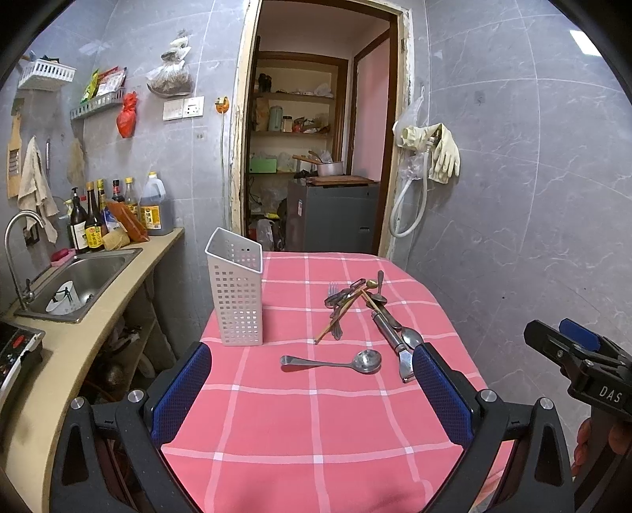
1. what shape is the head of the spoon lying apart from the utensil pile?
It's a round, shallow bowl shape.
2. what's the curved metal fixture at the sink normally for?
Running water for washing
3. farther from camera: the lone spoon seen at (332, 362) or the table seen at (316, 434)?
lone spoon
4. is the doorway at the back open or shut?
Open
